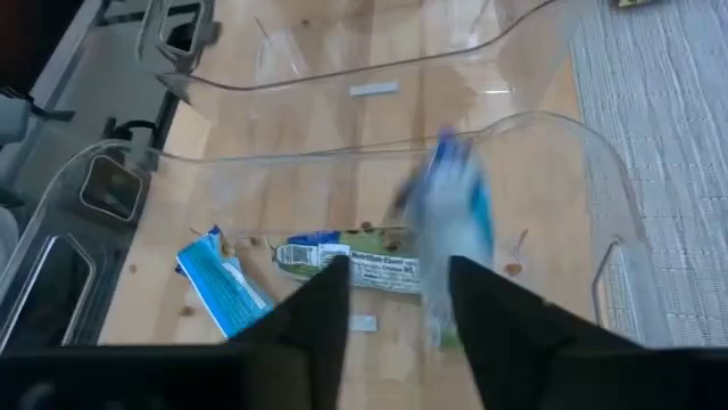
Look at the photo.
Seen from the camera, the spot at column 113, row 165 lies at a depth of 11.2in.
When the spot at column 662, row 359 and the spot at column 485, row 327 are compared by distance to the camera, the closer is the spot at column 662, row 359.
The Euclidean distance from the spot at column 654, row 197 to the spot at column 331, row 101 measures 9.1in.
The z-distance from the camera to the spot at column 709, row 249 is 7.9in.
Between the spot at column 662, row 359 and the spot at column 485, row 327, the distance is 1.7in.
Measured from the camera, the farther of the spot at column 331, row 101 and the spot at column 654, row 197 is the spot at column 331, row 101.
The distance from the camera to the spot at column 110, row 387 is 1.4in.
